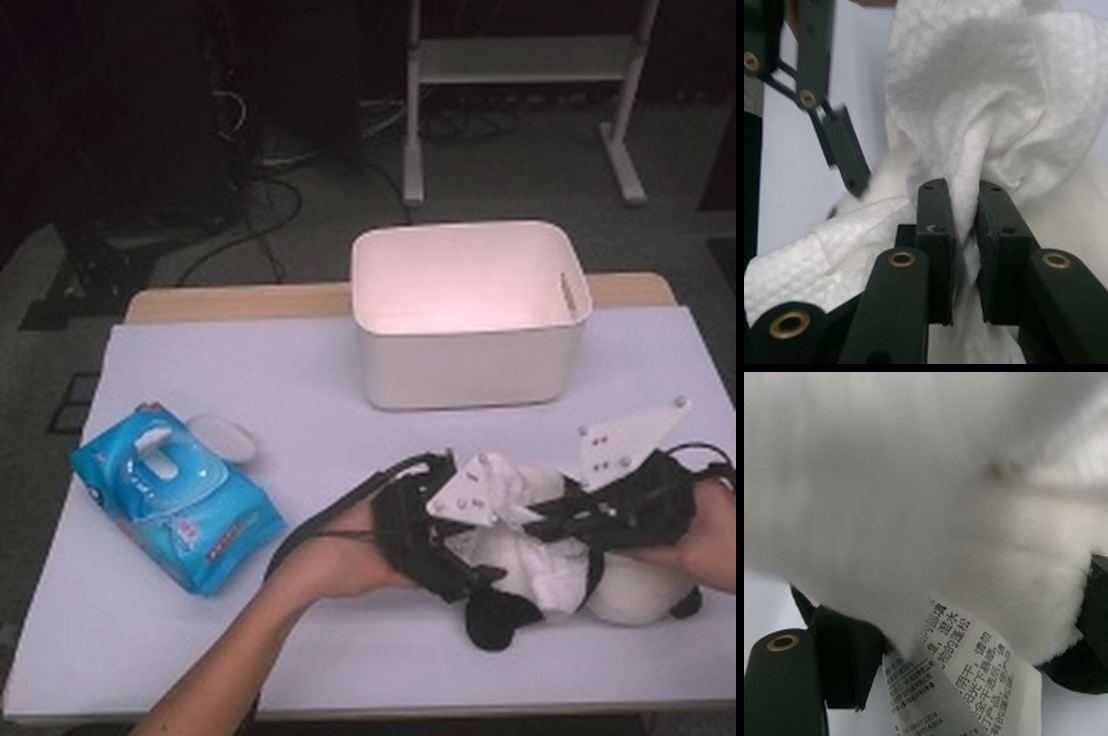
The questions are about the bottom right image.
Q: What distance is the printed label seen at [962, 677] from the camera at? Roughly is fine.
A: 8 cm
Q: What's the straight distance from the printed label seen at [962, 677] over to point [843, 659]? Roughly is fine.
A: 3 cm
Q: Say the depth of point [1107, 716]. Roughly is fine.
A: 16 cm
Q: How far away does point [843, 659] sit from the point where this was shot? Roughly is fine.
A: 7 cm
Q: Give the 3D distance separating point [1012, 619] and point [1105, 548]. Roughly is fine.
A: 3 cm
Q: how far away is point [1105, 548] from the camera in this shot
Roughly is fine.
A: 9 cm
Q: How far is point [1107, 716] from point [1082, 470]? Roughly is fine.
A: 13 cm
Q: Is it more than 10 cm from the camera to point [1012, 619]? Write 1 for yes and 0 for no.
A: 0
